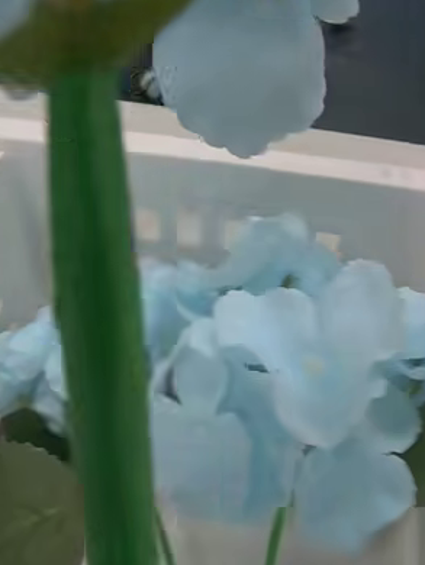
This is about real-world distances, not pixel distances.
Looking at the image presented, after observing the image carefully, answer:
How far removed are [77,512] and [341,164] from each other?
8.65 inches

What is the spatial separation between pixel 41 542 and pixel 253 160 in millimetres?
218

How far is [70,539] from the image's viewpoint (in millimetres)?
275

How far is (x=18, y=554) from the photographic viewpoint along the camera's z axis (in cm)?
26.0

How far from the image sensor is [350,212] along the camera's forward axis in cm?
29.9

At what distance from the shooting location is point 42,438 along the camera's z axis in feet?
0.928

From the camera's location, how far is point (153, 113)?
477 millimetres

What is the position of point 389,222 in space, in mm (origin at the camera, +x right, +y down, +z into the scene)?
(91, -30, 301)

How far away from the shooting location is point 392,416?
18.1 centimetres

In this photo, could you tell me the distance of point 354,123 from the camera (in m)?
1.531

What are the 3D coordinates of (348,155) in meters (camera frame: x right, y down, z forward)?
(0.106, -0.098, 0.461)

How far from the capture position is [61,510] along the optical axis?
272mm

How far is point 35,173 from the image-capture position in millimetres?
299

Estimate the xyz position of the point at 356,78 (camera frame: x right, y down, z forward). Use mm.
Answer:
(390, -551, 1625)

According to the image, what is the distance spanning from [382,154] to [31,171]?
284 millimetres
